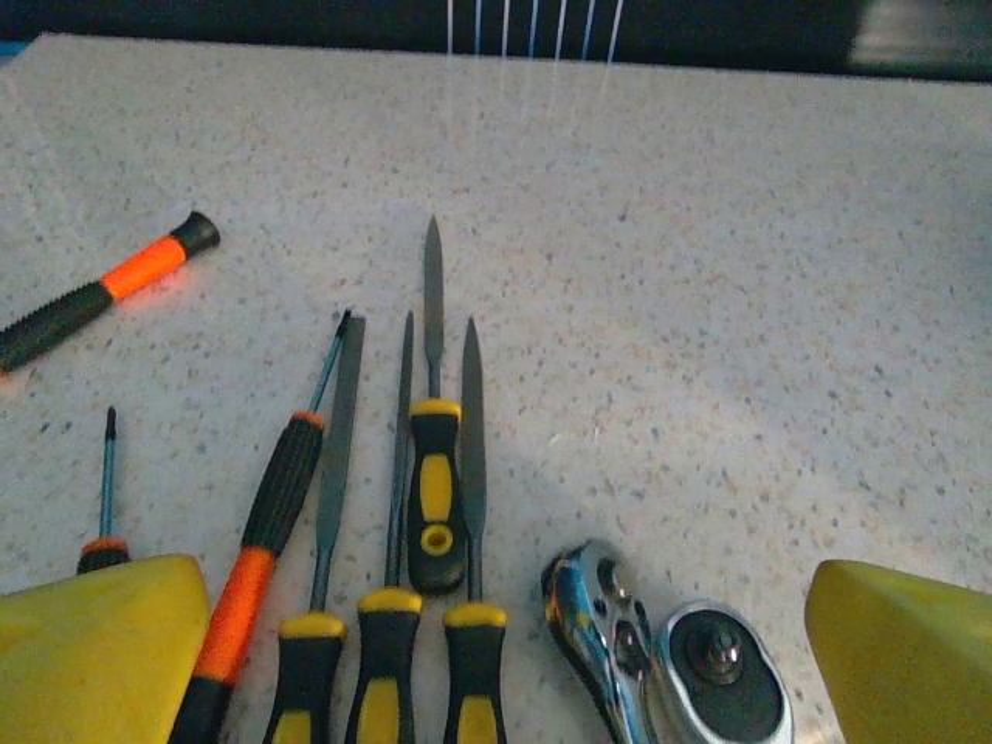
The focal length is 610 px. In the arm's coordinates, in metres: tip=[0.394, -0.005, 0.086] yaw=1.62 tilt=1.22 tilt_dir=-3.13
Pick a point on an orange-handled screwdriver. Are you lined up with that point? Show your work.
Orange-handled screwdriver: at (256, 558)
Spot straight below the gripper: (483, 699)
Offset right in the image: about -0.061 m
Offset up in the image: about 0.032 m
Image right, in the arm's axes = (cos(yaw), sin(yaw)) = (cos(1.62), sin(1.62)) = (-0.049, 0.999)
Image up, in the arm's axes = (-sin(yaw), cos(yaw)) = (-0.999, -0.049)
Move = offset right * image right + offset up * image up = -0.061 * (-0.049, 0.999) + 0.032 * (-0.999, -0.049) = (-0.029, -0.063) m
Goal = tip + move = (0.394, -0.005) + (-0.029, -0.063) = (0.365, -0.068) m
Length of the move = sqrt((-0.029)^2 + (-0.063)^2) = 0.069 m
Lined up (within 0.02 m)? 0.069 >= 0.02, so no
